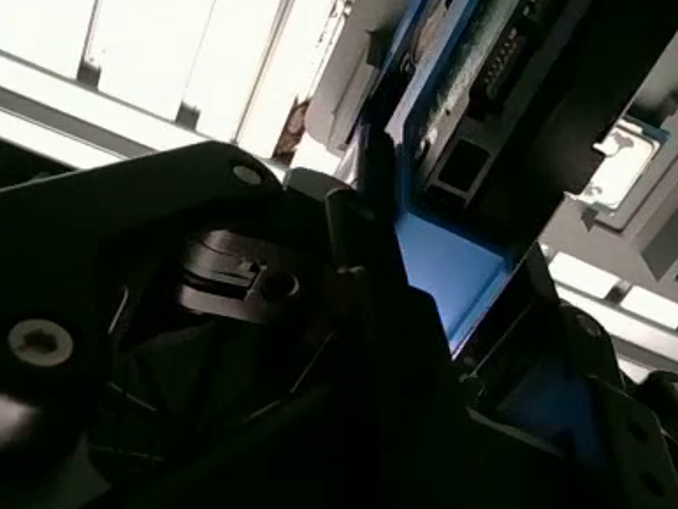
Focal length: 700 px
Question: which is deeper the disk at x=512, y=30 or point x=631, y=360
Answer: point x=631, y=360

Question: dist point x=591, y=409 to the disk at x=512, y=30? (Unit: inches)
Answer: 2.2 inches

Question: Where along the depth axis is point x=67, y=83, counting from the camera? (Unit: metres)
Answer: 0.272 metres

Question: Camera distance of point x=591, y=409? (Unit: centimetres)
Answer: 9.4 centimetres

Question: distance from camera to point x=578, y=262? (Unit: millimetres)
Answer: 296 millimetres

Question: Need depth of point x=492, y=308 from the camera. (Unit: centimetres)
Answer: 13.2 centimetres

